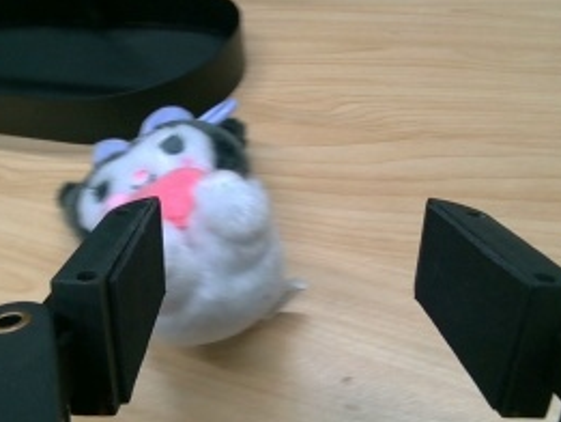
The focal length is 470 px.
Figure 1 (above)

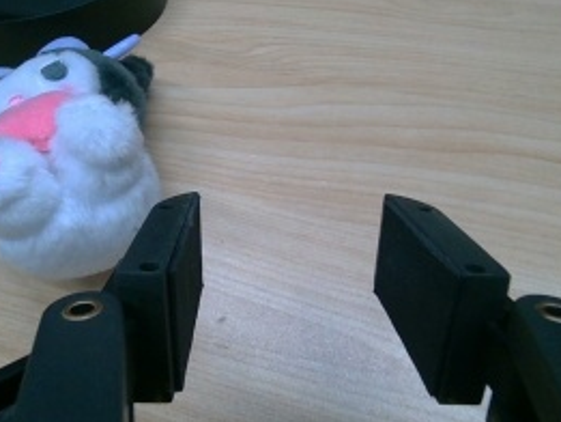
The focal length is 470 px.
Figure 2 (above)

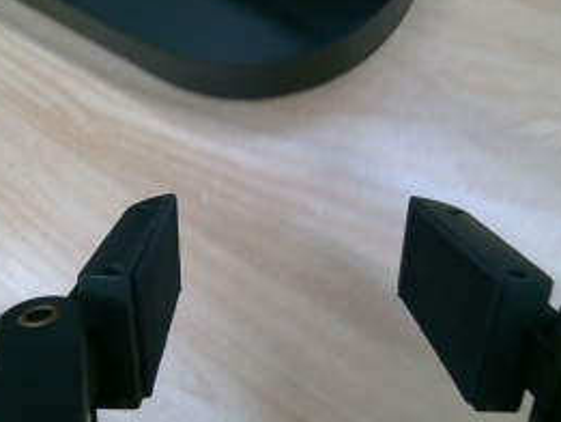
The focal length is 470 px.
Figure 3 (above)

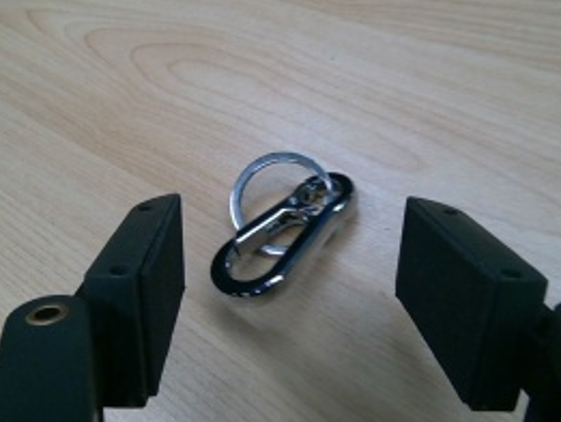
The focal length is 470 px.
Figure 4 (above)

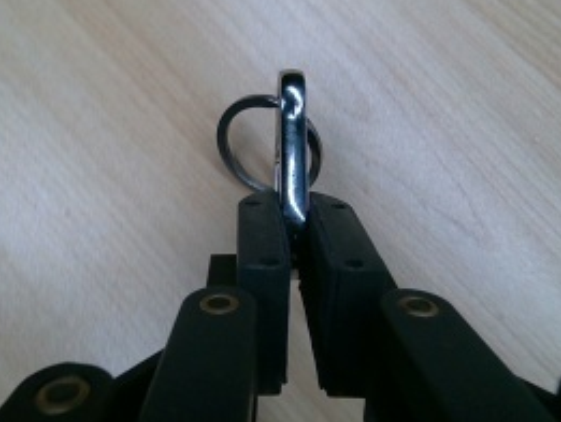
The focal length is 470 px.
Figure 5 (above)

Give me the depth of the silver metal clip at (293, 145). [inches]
3.8
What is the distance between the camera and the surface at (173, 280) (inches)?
5.0
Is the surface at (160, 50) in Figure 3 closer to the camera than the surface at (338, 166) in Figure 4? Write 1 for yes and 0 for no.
0
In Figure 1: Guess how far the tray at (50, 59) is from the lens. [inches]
13.4
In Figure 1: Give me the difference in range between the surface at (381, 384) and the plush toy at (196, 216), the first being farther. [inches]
0.8
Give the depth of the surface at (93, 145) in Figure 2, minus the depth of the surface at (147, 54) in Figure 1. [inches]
-8.3
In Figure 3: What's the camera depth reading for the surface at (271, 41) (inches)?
7.8
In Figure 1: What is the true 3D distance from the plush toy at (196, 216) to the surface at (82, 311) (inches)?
2.6
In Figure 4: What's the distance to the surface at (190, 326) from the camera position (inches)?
4.9
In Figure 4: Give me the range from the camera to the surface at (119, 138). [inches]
6.5
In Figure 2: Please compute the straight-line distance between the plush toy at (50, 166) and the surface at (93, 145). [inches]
0.5
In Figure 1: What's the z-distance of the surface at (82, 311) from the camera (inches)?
2.7
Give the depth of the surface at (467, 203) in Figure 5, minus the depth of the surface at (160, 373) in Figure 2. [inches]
2.5
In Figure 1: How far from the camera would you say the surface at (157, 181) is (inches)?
5.8
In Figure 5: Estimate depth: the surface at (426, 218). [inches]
5.4
